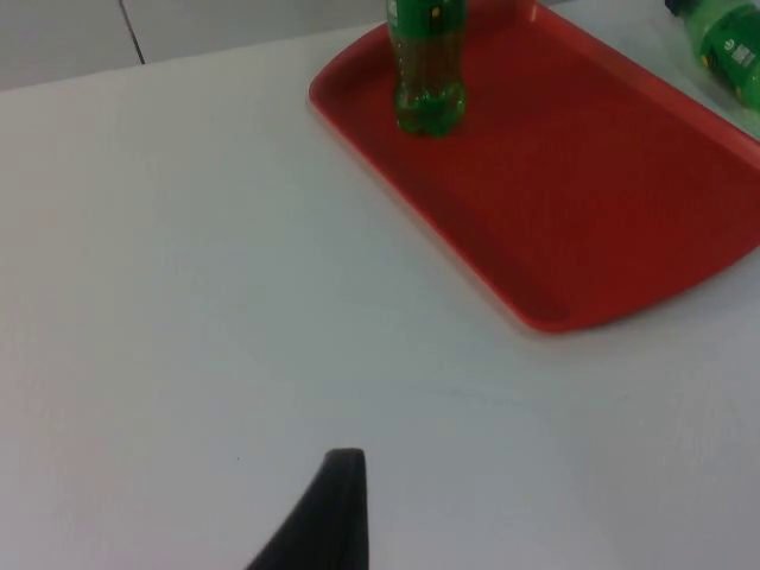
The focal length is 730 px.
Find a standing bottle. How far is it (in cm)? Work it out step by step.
Pixel: (428, 71)
Edges: (396, 68), (461, 68)
Size in pixels = 461 - 396 = 65 px
True size ≈ 5.2 cm
Distance from the camera = focal length × true size / size in pixels = 730 × 5.2 / 65 = 58.4 cm
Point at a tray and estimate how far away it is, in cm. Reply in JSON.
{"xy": [594, 214], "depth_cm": 54.8}
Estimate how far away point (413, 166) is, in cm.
59.3
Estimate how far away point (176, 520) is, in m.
0.417
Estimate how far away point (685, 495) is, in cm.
40.9
